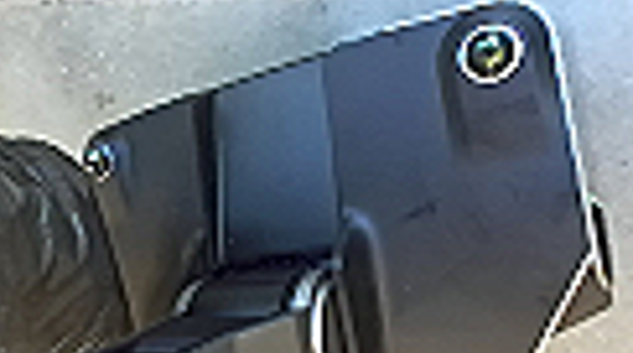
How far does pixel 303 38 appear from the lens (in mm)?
811

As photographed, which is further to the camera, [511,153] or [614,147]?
[614,147]

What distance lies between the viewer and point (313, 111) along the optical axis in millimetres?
573

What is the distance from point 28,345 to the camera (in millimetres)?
362

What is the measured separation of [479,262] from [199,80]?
64.2 centimetres

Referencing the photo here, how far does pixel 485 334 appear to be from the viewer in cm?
44.8

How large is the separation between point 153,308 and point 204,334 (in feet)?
0.948

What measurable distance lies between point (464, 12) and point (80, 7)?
901mm

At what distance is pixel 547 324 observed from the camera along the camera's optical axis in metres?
0.424

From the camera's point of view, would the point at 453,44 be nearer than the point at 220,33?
Yes

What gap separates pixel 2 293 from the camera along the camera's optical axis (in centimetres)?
35.5

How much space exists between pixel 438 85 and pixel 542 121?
10.1 cm

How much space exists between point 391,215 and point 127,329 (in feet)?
0.953

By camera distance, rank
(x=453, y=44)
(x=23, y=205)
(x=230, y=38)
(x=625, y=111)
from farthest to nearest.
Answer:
(x=230, y=38)
(x=625, y=111)
(x=453, y=44)
(x=23, y=205)

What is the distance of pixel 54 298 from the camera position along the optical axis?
1.228 ft

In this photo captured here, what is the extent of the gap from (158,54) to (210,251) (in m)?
0.503

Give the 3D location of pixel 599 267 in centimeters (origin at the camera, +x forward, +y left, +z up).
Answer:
(41.8, -24.8, -8.0)

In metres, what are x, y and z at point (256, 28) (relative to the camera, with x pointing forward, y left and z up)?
(0.843, 0.107, 0.264)

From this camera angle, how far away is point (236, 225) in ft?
2.046

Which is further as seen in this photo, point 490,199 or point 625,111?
point 625,111

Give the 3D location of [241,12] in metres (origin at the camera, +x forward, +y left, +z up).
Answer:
(0.856, 0.137, 0.297)

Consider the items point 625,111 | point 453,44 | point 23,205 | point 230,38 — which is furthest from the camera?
point 230,38

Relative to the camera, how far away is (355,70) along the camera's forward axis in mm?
520
